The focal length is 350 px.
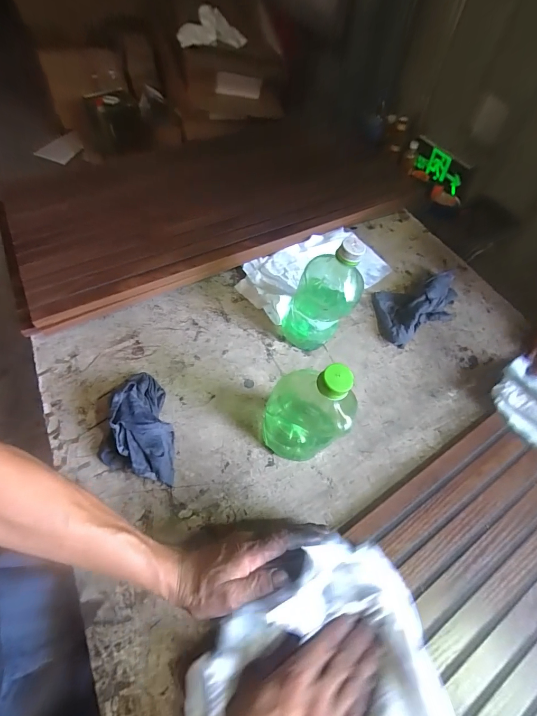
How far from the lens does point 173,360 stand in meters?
0.540

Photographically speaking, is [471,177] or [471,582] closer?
[471,582]

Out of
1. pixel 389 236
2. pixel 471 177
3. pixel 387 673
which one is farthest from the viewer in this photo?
pixel 471 177

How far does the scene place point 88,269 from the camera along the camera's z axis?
55.9 centimetres

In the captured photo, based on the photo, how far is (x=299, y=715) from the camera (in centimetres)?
29.5

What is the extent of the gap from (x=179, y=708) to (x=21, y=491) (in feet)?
0.871

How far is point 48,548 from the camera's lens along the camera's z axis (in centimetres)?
31.0

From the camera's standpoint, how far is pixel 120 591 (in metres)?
0.382

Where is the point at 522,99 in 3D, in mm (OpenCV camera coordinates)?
(733, -747, 1011)

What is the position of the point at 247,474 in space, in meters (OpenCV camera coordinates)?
(-0.028, 0.153, 0.456)

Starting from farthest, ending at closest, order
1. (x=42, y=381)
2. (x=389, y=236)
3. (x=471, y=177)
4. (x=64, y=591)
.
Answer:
(x=471, y=177)
(x=389, y=236)
(x=42, y=381)
(x=64, y=591)

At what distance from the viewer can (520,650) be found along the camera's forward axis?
0.367 m

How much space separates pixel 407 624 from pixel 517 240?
1.275 m

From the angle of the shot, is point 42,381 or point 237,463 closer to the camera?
point 237,463

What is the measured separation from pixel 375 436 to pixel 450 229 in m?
1.212

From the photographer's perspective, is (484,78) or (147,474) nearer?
(147,474)

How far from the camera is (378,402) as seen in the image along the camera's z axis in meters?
0.521

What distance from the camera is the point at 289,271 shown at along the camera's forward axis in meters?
0.611

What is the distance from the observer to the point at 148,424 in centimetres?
43.8

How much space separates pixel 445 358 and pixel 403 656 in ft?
1.310

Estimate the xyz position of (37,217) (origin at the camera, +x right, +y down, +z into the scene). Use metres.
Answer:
(-0.430, -0.262, 0.632)

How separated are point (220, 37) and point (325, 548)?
2691 mm

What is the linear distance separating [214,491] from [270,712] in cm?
21.0
